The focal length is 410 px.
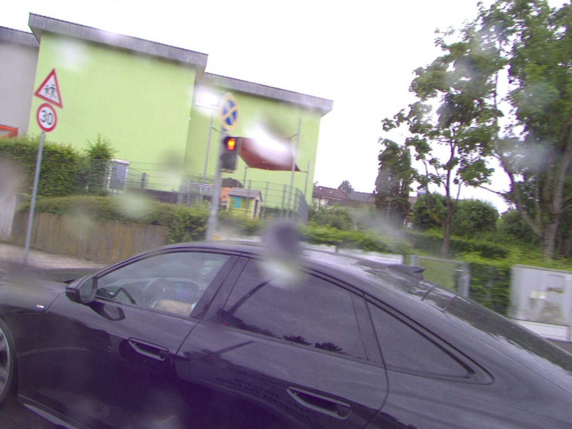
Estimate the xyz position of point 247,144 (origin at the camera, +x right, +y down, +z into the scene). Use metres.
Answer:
(-1.58, -2.70, 16.55)

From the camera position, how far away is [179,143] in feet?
78.8

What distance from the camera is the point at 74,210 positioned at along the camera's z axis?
10.9m

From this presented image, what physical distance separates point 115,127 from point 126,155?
164 cm

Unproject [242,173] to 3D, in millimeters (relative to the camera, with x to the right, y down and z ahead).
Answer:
(-3011, -2682, 27835)

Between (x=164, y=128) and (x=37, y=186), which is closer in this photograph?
(x=37, y=186)

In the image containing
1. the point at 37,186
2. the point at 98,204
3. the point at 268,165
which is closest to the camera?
the point at 98,204

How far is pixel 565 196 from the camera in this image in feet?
61.1

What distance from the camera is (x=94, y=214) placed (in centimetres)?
1067

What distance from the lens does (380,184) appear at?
1440 inches

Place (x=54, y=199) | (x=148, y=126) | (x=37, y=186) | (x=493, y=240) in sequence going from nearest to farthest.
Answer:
(x=54, y=199) < (x=37, y=186) < (x=148, y=126) < (x=493, y=240)

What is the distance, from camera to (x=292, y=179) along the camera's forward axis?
95.4ft

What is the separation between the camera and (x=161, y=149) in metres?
23.7

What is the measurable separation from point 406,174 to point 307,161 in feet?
25.3

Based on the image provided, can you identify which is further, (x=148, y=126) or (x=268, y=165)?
(x=148, y=126)

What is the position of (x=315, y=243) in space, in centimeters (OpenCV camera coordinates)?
(66, 63, 945)

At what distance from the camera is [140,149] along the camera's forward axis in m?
23.3

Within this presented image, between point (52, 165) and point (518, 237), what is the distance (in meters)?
29.2

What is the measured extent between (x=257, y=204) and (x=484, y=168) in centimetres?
876

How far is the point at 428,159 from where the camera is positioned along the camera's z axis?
22291 mm

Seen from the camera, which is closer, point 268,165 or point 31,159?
point 31,159

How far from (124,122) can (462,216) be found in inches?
920

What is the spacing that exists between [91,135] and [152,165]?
3689 mm
